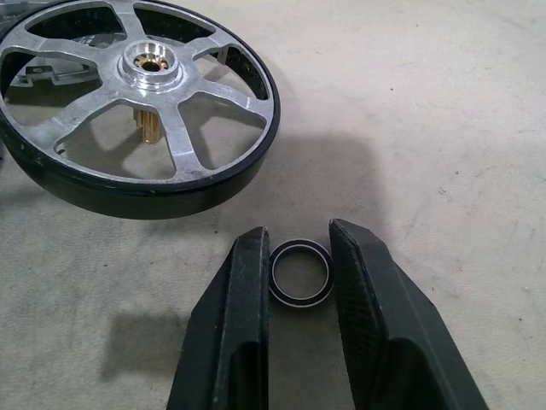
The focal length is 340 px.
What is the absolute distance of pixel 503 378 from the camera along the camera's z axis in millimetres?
90

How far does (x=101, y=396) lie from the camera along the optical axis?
0.08 m

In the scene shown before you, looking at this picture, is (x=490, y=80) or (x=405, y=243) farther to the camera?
(x=490, y=80)

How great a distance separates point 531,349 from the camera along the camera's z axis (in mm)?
94

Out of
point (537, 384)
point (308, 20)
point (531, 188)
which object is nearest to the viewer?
point (537, 384)

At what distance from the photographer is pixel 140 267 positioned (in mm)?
98

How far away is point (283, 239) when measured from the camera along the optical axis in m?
0.11

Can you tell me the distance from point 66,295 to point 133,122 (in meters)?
0.06

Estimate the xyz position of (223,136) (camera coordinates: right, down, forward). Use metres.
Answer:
(-0.017, -0.025, 0.123)

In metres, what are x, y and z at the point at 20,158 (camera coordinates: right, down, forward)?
(-0.062, -0.011, 0.082)

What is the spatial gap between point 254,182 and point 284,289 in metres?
0.04

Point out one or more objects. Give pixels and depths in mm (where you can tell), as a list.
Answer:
- spoked rotor (136, 103): 97 mm
- table (444, 129): 135 mm
- small black ring (300, 273)

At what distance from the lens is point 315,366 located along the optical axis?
0.09 metres

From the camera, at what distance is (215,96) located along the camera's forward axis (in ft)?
0.36

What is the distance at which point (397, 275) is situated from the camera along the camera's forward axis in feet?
0.23

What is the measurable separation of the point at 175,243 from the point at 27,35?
0.246ft

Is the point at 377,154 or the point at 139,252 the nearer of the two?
the point at 139,252

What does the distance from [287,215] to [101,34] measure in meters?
0.09
